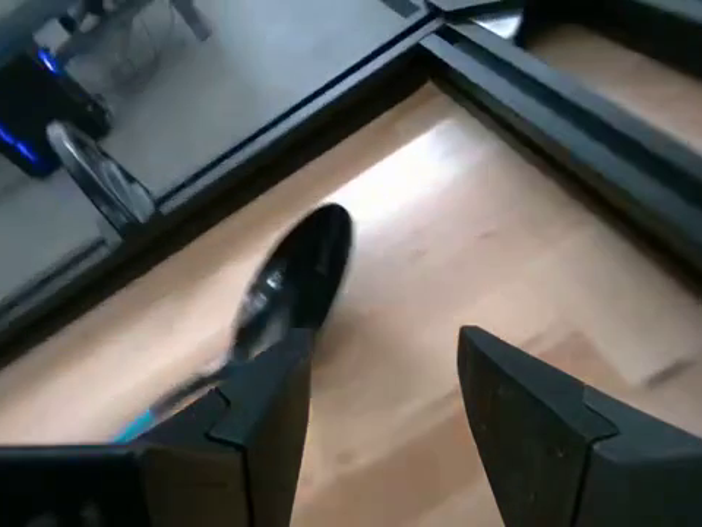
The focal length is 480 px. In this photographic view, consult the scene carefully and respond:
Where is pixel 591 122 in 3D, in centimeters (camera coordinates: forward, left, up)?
(15.8, -8.0, 4.7)

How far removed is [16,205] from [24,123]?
0.42m

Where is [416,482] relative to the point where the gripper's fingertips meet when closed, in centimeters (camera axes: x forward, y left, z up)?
(2.5, -0.9, -4.4)

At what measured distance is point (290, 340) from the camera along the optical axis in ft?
0.32

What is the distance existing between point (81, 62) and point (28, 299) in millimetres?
3010

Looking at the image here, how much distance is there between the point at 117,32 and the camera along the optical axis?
2719 millimetres

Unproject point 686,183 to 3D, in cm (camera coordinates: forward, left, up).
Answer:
(13.5, -9.5, 2.3)

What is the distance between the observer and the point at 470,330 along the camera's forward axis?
10.4cm

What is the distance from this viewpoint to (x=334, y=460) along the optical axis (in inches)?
5.80

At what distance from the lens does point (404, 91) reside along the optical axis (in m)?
0.22

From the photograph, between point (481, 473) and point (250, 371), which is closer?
point (250, 371)

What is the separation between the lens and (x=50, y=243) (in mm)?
1905

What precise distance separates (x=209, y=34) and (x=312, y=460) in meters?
2.57

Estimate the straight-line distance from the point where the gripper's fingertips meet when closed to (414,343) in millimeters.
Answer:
48

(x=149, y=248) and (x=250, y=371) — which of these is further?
(x=149, y=248)

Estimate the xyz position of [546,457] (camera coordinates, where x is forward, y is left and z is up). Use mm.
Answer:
(69, -28, -28)

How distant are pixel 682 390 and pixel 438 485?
6.6 centimetres

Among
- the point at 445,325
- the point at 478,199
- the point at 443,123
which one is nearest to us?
the point at 445,325

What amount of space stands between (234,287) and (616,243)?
145 mm

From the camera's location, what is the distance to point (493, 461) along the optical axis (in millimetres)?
88

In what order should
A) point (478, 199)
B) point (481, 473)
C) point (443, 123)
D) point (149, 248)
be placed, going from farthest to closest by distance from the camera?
1. point (149, 248)
2. point (443, 123)
3. point (478, 199)
4. point (481, 473)

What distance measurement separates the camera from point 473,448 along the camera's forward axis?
0.13 meters

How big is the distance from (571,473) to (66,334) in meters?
0.24

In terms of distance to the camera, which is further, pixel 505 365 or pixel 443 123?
pixel 443 123

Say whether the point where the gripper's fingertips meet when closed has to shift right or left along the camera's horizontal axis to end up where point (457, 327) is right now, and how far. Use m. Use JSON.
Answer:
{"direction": "right", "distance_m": 0.024}

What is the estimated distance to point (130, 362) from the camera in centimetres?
20.6

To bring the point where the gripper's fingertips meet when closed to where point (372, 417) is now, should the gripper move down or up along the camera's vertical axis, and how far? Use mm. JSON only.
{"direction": "down", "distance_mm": 30}
